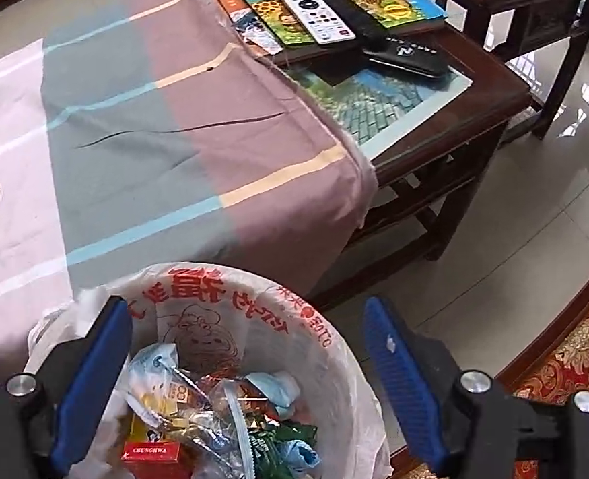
pixel x=405, y=254 z-depth	81.1 centimetres
viewer distance to pixel x=270, y=325	34.5 centimetres
pixel x=49, y=112 camera distance	45.2 centimetres
